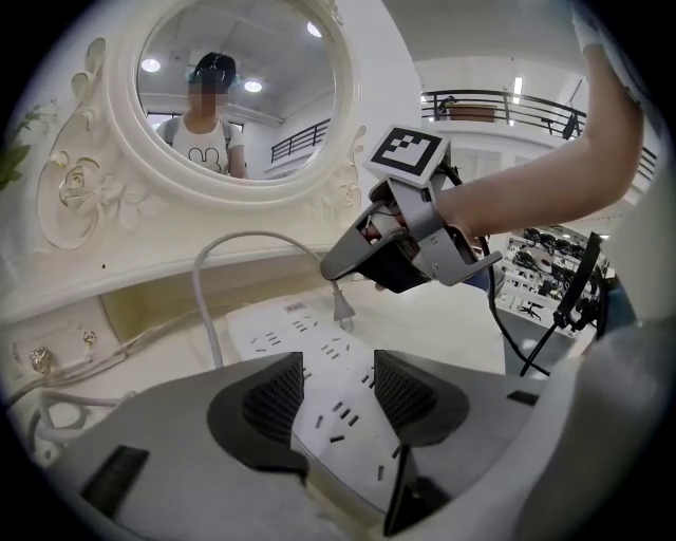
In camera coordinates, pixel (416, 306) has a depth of twenty-seven centimetres.
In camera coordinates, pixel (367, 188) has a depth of forty-eight centimetres.
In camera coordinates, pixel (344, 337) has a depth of fourteen centimetres.
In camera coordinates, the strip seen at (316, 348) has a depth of thirteen centimetres.
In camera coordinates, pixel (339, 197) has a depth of thirty-nine centimetres.
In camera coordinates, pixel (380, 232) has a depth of fifteen centimetres.
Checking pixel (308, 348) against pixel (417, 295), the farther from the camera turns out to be pixel (417, 295).
